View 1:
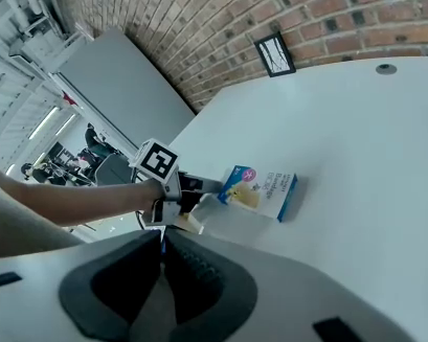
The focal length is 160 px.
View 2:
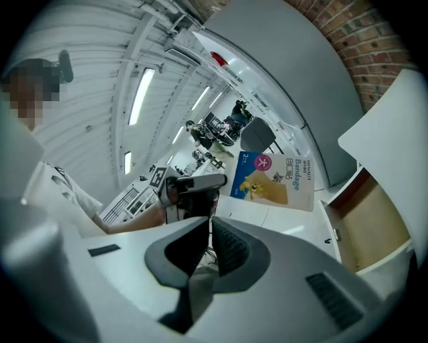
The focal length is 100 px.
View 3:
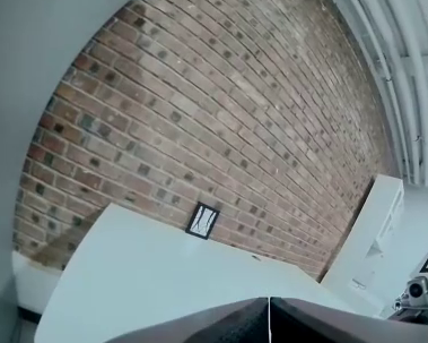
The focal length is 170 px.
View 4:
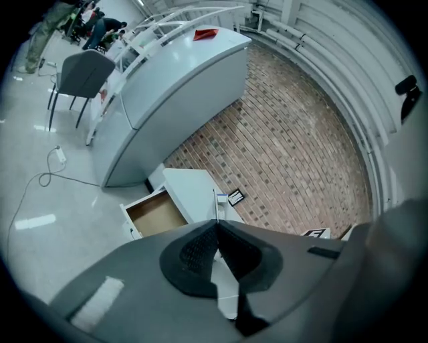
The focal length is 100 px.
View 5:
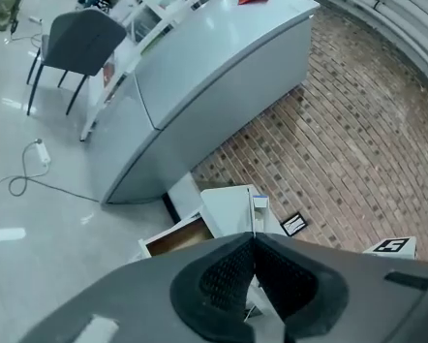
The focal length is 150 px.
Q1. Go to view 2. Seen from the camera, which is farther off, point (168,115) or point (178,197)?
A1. Point (168,115).

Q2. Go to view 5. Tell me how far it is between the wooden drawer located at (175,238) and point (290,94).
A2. Approximately 112.3cm.

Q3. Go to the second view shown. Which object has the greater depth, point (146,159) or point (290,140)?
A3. Point (146,159).

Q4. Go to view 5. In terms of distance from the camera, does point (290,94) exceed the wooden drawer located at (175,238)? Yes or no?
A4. Yes.

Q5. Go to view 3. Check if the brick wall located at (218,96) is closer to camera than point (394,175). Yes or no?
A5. Yes.

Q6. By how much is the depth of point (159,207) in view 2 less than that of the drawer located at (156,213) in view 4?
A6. 28.0cm.

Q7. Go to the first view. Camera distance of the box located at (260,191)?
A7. Approximately 30.1cm.

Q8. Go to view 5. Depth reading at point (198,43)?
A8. Approximately 51.6cm.

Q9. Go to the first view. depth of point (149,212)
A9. Approximately 28.8cm.

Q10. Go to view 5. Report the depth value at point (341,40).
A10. Approximately 63.5cm.

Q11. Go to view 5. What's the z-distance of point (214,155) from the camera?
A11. Approximately 115.1cm.

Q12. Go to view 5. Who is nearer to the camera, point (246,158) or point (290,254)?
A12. Point (290,254).

